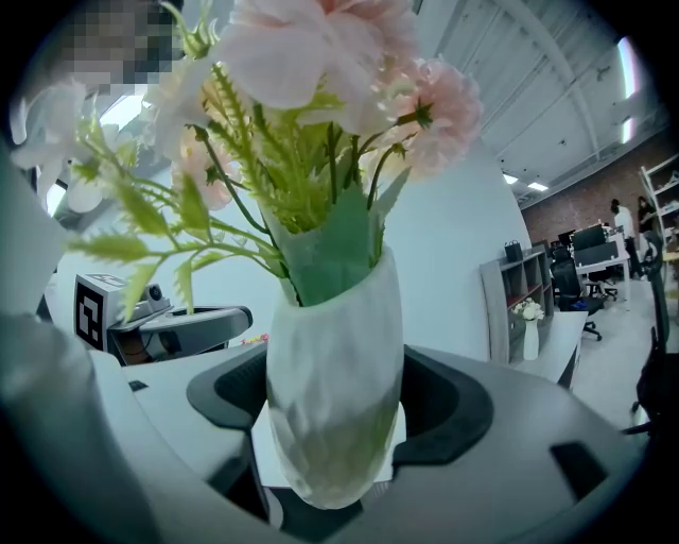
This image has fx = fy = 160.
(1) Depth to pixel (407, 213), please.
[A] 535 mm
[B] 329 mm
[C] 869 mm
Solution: [C]
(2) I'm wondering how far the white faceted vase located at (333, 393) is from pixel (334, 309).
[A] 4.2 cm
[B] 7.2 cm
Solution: [A]
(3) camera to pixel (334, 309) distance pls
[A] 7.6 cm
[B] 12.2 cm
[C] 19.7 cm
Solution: [A]
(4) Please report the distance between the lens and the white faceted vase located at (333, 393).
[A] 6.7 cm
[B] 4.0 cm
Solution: [A]
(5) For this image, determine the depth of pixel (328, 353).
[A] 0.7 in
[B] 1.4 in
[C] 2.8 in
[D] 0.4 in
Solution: [C]
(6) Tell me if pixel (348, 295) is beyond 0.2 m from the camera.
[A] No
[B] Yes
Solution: [A]
